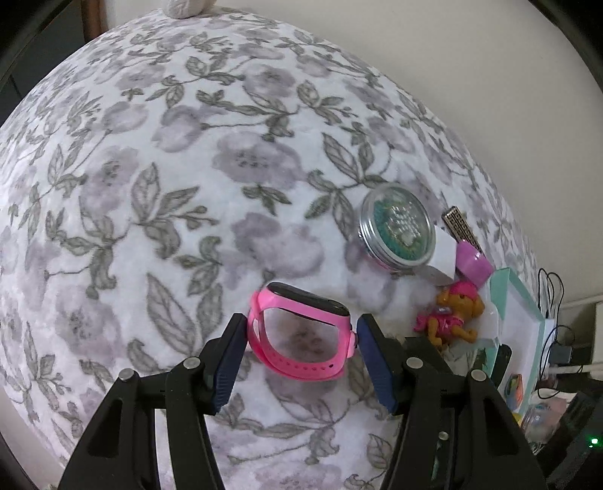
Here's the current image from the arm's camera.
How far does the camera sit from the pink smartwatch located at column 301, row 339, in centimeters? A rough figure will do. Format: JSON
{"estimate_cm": 15}
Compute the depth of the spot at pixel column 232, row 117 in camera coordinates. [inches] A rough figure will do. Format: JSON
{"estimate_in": 7}
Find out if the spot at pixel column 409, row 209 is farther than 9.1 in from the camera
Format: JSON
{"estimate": false}
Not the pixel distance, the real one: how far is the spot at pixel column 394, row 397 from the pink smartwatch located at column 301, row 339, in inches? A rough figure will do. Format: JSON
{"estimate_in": 4}
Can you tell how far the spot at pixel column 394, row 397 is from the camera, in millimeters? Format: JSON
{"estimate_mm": 64}
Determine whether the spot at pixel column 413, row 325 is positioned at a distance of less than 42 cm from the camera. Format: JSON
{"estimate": true}
